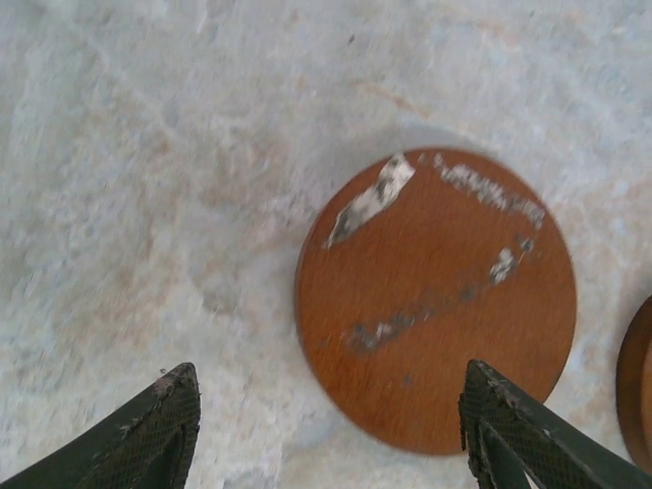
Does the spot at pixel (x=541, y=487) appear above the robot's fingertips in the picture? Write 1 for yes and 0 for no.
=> 0
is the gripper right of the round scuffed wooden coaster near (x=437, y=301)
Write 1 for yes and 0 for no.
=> 0
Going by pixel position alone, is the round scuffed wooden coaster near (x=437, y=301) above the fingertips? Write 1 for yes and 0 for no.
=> 1
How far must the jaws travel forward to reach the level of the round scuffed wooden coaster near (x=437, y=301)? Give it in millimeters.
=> 46
